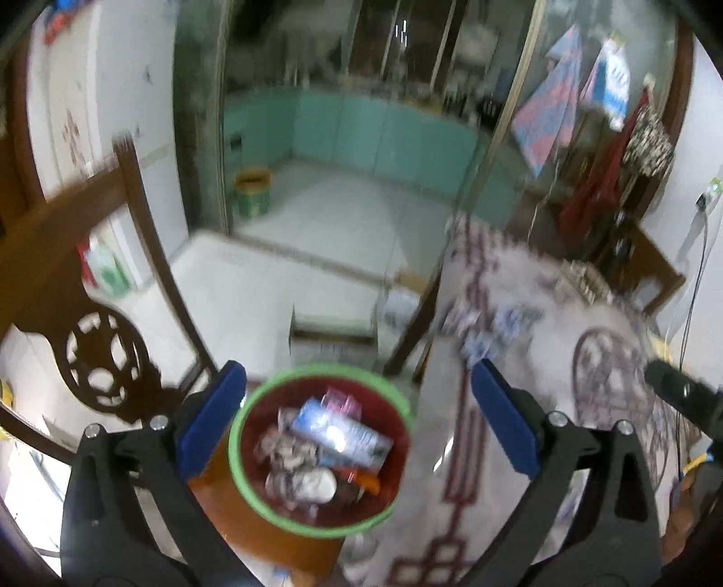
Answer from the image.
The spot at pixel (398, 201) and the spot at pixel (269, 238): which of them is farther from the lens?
the spot at pixel (398, 201)
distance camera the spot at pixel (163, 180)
about 1.1 m
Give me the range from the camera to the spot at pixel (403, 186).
about 2.5 m
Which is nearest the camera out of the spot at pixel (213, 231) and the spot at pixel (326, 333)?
the spot at pixel (326, 333)
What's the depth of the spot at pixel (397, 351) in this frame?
about 1.0 m
